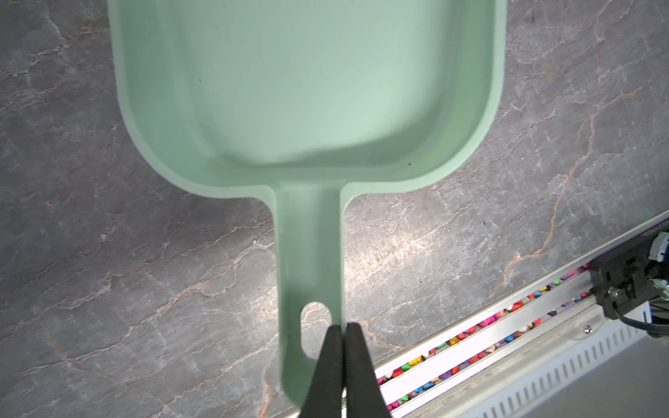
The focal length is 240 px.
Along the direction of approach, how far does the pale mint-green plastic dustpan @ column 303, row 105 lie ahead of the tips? Estimated 0.066 m.
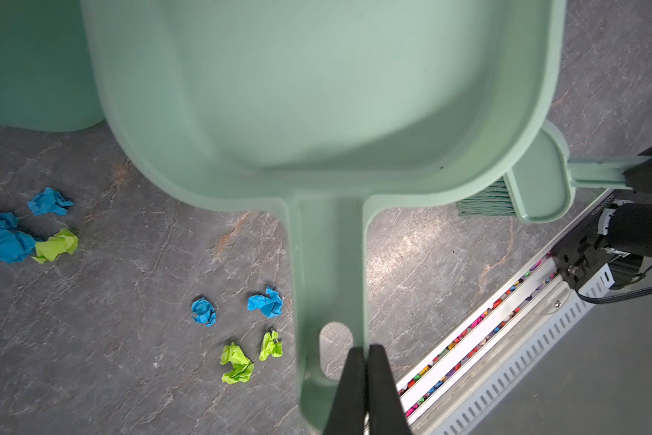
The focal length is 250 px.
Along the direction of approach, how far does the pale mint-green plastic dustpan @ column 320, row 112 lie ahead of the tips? Estimated 0.044 m.
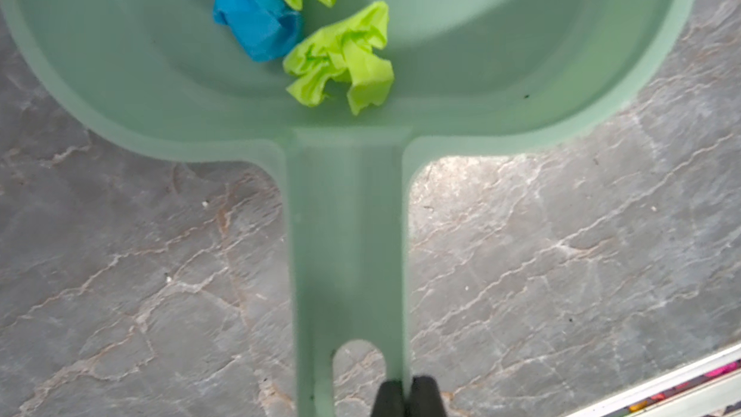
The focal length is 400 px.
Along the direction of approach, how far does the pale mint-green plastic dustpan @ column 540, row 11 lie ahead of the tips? Estimated 0.055 m.
